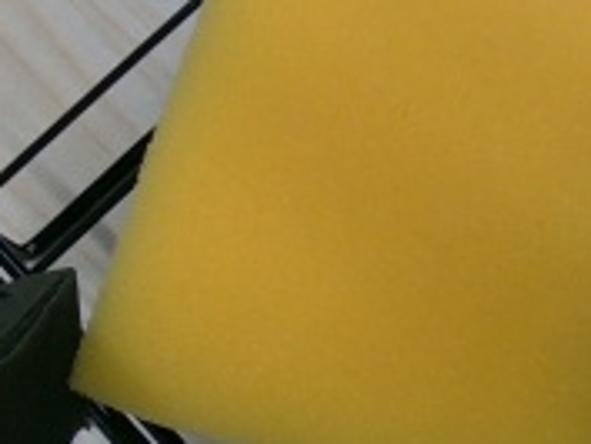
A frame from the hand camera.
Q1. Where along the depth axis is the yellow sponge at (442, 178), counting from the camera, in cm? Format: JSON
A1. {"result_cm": 8.9}

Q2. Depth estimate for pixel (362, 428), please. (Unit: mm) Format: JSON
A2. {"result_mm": 85}

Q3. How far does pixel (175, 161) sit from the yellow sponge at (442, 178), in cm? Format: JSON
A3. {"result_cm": 3.3}

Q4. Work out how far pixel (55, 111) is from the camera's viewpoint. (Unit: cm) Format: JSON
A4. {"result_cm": 17.0}

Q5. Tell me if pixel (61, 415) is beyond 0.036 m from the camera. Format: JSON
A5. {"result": true}

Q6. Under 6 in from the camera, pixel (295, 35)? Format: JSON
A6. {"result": true}

